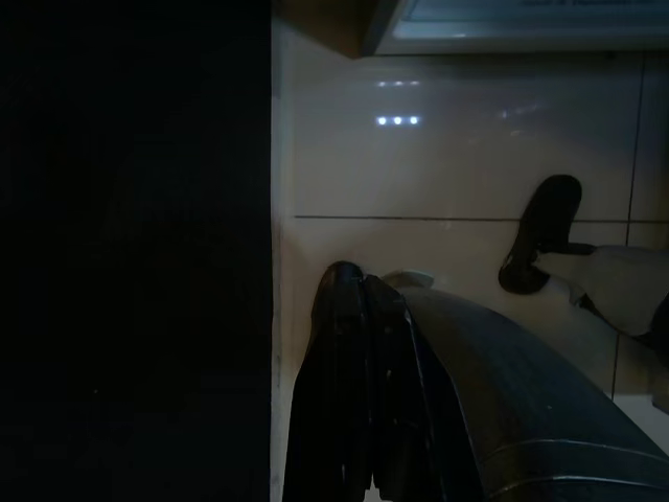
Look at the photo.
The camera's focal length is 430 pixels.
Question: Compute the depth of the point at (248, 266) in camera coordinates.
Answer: I'd estimate 62.5 cm.

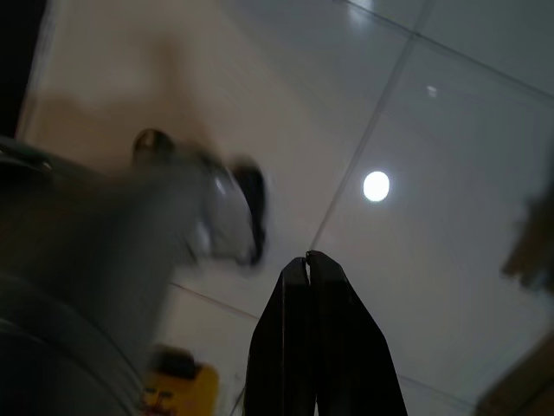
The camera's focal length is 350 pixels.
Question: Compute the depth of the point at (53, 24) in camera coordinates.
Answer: I'd estimate 58.3 cm.

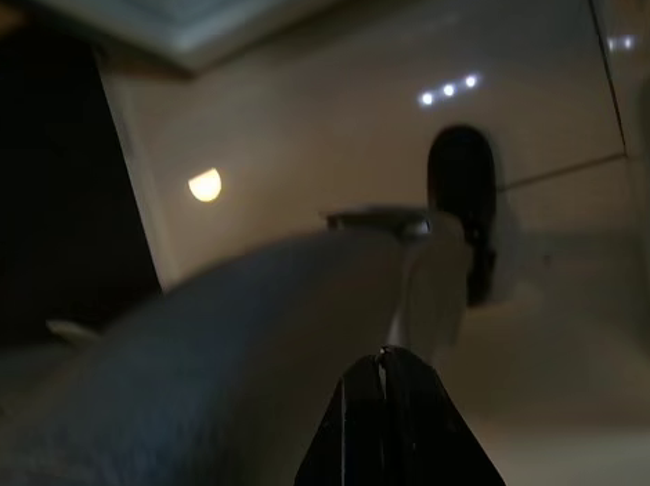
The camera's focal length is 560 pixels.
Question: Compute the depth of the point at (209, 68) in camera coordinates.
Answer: I'd estimate 67.1 cm.

